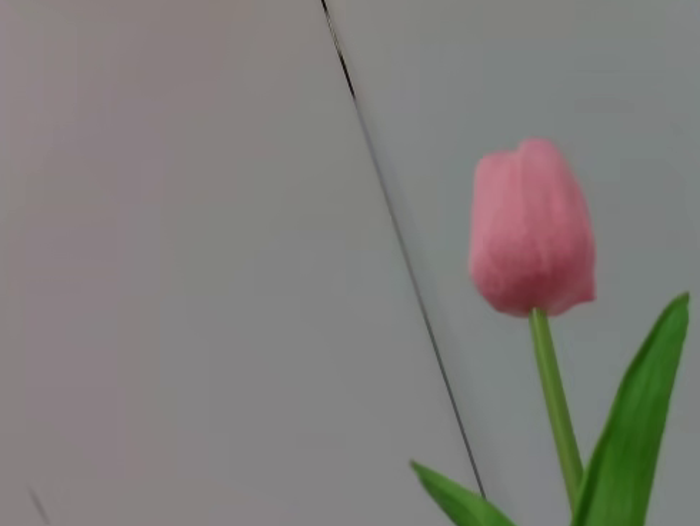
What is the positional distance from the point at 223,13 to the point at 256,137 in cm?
8.9

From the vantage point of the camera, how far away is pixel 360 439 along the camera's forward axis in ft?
1.738

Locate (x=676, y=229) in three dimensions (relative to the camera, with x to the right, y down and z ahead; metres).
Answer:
(0.192, -0.020, 0.522)

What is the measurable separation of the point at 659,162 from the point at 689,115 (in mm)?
37

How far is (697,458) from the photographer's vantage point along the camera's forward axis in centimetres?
49.9

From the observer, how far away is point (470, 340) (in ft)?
1.758

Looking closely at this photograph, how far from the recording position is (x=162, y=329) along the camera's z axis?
54.3cm

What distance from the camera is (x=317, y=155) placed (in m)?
0.567

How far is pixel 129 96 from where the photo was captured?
577 mm

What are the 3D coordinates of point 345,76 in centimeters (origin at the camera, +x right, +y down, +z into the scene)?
(-0.3, -12.1, 57.4)

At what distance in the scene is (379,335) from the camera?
0.543 m

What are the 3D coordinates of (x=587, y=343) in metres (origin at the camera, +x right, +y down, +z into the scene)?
(0.138, 0.047, 0.515)

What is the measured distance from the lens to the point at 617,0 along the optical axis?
57.4 centimetres

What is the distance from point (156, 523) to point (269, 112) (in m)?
0.262

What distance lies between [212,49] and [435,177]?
0.557ft

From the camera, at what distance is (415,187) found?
0.556m

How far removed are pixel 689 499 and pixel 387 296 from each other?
0.678ft

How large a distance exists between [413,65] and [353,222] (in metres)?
0.111
